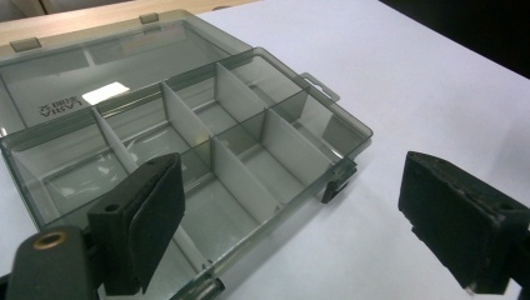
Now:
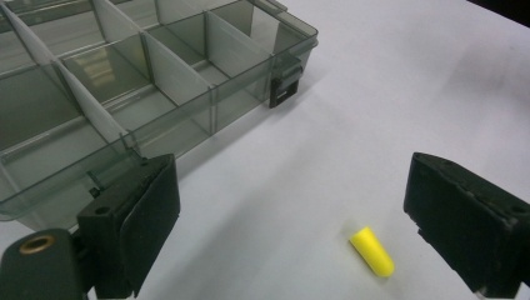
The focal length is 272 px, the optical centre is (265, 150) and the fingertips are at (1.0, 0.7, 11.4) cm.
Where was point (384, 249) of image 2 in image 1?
out of view
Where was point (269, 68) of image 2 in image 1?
[329, 173]
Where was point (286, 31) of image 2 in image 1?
[339, 123]
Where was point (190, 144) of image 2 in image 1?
[250, 245]
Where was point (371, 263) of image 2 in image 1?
out of view
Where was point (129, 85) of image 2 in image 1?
[193, 175]
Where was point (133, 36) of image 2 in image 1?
[206, 141]
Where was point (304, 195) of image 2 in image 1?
out of view
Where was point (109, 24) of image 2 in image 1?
[178, 115]
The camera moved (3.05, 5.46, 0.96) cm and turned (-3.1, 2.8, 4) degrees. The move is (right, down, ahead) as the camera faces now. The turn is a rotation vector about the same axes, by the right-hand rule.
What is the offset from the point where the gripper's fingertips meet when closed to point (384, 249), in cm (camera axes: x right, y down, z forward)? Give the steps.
In image 1: out of view, so can't triangulate
Estimated depth ~ 13.8 cm
Right of the camera = (x - centre x) * depth / focal length = (384 - 265) * 13.8 / 272 = 6.0 cm
Down from the camera = (y - centre y) * depth / focal length = (249 - 150) * 13.8 / 272 = 5.0 cm
From the fingertips = (right, down, depth) - fingertips = (6.0, 5.0, 13.8) - (1.0, 0.7, 11.4) = (5.0, 4.3, 2.4) cm
Between the fingers? no
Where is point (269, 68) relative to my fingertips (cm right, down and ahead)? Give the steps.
In image 1: (329, 173)
Lens distortion: small
With the camera's turn undone = (329, 173) rotated by (3.1, -2.8, -4) degrees = (316, 154)
Shift in y = 154 - 68 = 86 px
Pixels from centre = 154 - 150 = 4 px
Depth = (focal length * move down - pixels from centre * move ahead) / shift = (272 * 5.46 - 4 * 0.96) / 86 = (1485.12 - 3.84) / 86 = 1481.28 / 86 = 17.2 cm
Right of the camera = (x - centre x) * depth / focal length = (269 - 265) * 17.2 / 272 = 0.3 cm
Down from the camera = (y - centre y) * depth / focal length = (68 - 150) * 17.2 / 272 = -5.2 cm
From the fingertips = (right, down, depth) - fingertips = (0.3, -5.2, 17.2) - (1.0, 0.7, 11.4) = (-0.7, -5.9, 5.8) cm
Between the fingers? no
